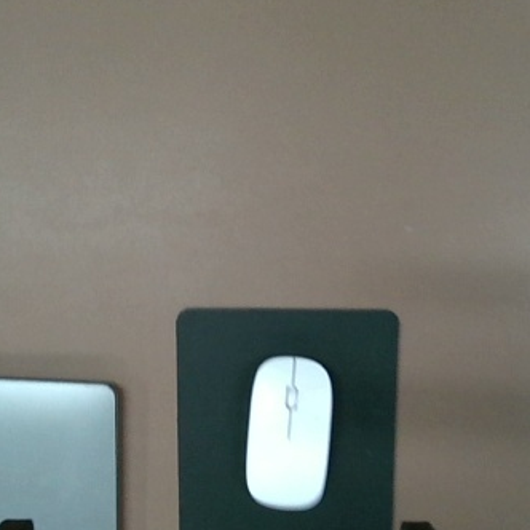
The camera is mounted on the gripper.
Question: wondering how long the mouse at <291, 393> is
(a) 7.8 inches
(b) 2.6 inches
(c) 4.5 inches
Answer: (c) 4.5 inches

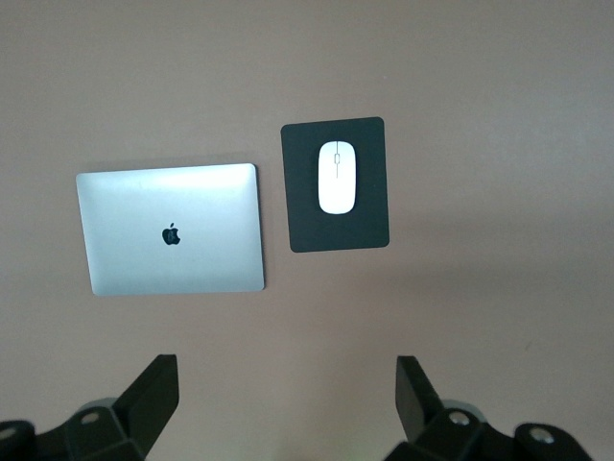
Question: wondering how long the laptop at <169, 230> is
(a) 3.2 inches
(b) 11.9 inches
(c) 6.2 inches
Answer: (b) 11.9 inches

